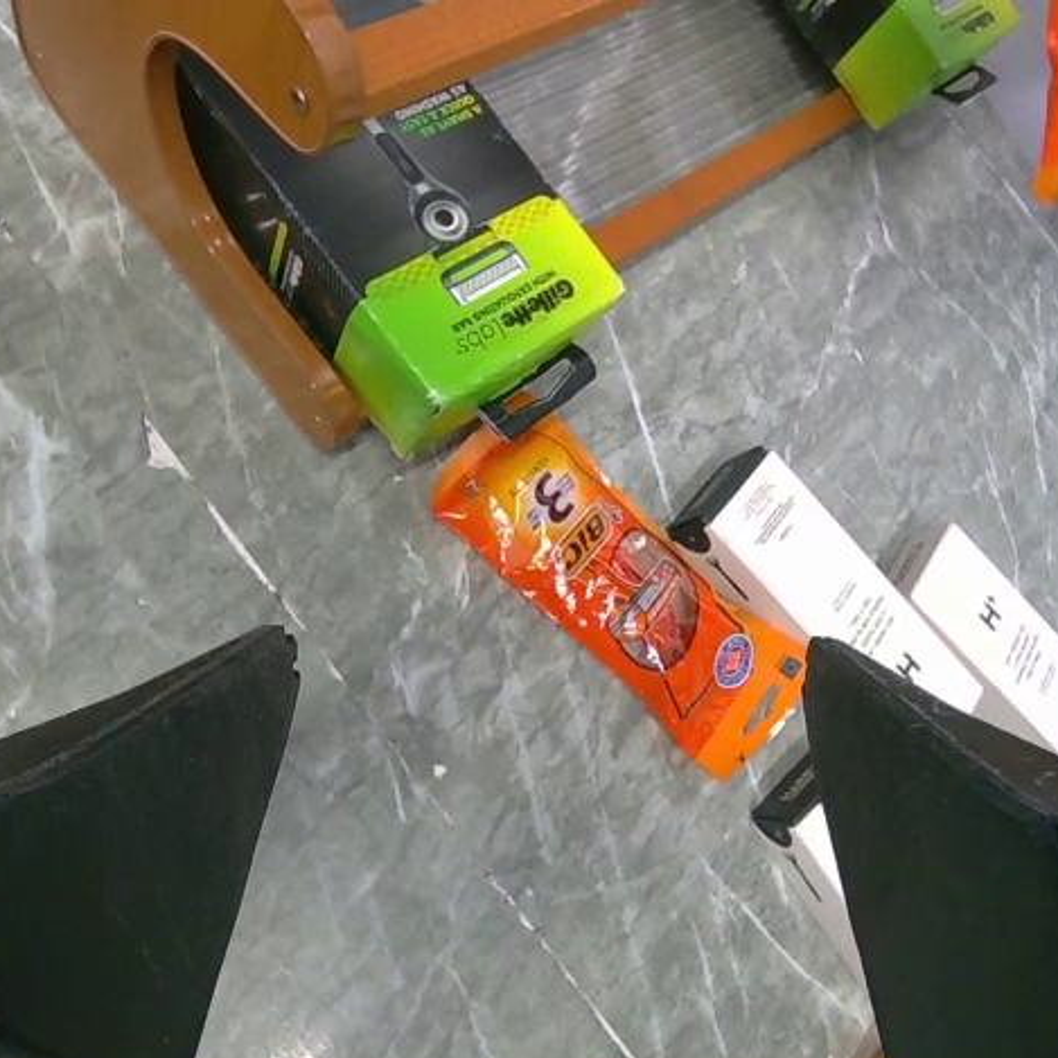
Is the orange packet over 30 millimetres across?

yes

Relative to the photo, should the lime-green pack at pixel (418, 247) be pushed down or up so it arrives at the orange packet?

down

